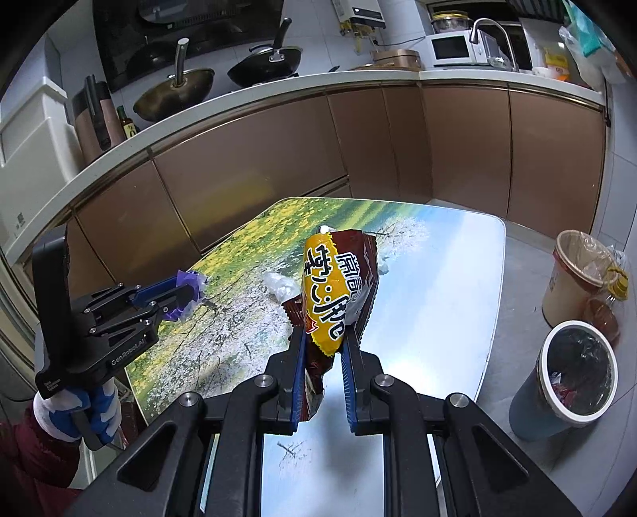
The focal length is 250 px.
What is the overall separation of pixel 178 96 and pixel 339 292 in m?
0.870

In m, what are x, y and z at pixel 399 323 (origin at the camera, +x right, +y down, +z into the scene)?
(0.088, 0.061, 0.272)

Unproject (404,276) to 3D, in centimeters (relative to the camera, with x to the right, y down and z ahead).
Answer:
(11.2, 0.9, 32.8)

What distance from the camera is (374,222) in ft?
1.517

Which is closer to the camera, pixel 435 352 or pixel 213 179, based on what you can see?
pixel 435 352

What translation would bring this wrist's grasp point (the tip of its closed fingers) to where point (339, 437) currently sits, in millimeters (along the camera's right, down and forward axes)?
(13, 117, 59)

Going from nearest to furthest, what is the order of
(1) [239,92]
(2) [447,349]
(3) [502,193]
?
(2) [447,349] → (1) [239,92] → (3) [502,193]

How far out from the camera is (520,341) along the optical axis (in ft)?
1.962

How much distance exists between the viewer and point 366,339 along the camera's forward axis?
268mm

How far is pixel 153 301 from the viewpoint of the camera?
0.592 feet

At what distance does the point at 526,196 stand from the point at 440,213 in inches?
32.27

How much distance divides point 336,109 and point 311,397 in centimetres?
86.2

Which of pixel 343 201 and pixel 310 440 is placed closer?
pixel 310 440

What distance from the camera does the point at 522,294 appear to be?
0.727 m

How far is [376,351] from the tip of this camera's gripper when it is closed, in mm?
144

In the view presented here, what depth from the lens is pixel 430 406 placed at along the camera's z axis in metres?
0.068

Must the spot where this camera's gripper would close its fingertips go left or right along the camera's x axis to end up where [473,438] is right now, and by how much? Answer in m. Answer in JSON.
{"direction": "right", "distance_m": 0.042}

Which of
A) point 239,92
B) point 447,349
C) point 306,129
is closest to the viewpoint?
point 447,349

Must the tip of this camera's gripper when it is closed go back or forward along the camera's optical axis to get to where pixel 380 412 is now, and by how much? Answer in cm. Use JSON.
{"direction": "back", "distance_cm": 6.2}

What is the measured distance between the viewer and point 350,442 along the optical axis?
0.596 feet

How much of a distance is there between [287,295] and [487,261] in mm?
294

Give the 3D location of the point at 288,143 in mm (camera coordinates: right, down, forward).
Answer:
(-107, -386, 671)

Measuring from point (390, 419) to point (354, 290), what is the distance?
6.6 cm

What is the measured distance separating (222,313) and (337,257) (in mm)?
307

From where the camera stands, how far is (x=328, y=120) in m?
0.715

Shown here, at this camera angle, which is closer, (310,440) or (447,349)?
(310,440)

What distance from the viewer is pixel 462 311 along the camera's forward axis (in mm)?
256
